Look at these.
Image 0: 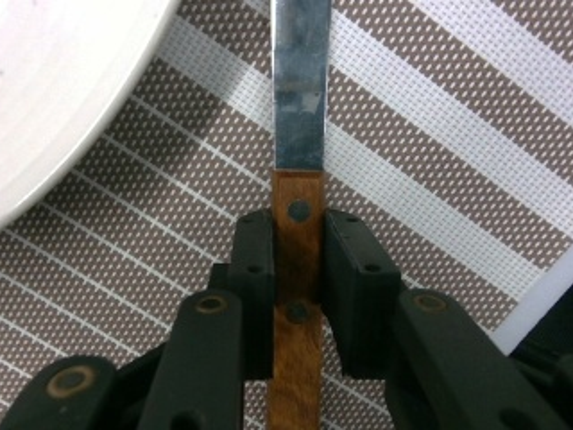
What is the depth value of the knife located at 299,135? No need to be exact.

approx. 0.10 m

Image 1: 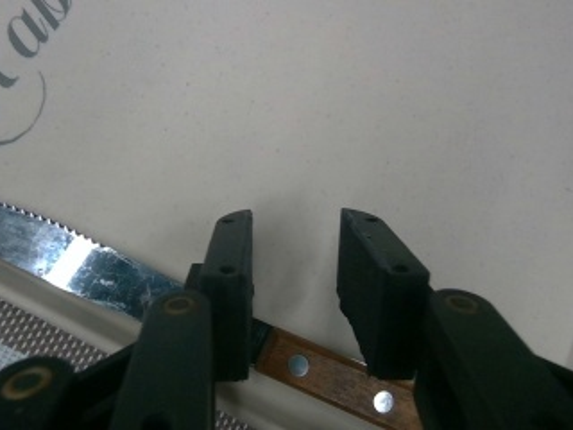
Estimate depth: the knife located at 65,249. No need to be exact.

approx. 0.11 m

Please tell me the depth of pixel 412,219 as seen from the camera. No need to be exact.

approx. 0.13 m

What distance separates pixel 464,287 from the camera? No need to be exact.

approx. 0.14 m

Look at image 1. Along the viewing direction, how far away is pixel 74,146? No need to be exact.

approx. 0.11 m

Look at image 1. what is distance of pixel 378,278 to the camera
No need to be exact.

approx. 0.07 m

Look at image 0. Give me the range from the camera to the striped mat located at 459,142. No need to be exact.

approx. 0.11 m

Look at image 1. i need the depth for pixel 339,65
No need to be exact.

approx. 0.13 m

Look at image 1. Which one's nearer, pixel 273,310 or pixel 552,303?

pixel 273,310

